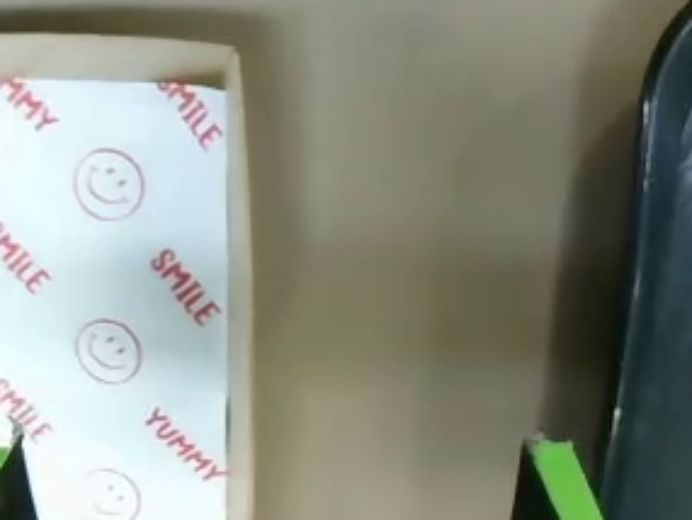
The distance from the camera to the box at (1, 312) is 8 inches.
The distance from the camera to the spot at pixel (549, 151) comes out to 8 inches.
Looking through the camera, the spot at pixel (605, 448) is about 8 inches away.
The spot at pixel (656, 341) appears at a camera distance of 8 inches.
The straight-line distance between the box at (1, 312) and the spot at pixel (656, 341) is 6 inches.
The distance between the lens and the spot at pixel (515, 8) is 7 inches.
